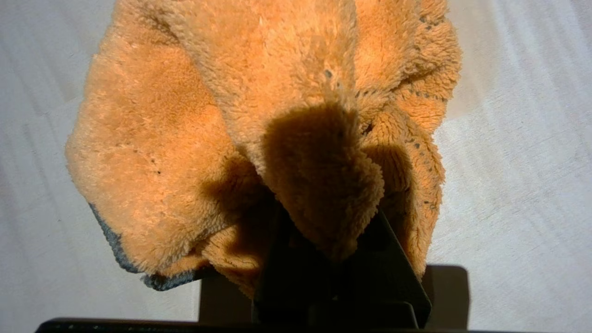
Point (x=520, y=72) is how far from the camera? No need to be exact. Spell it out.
fifteen centimetres
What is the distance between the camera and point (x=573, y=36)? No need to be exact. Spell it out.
fifteen centimetres
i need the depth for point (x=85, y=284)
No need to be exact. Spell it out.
sixteen centimetres
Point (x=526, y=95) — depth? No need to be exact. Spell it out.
fifteen centimetres
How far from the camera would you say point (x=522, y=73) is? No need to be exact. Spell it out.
fifteen centimetres
